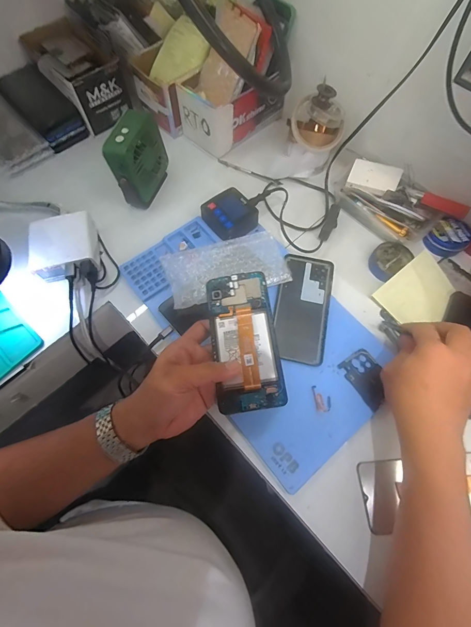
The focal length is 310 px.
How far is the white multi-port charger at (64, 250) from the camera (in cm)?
45.1
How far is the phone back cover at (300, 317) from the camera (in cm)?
44.4
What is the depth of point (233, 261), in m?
0.433
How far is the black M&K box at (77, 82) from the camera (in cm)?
56.6
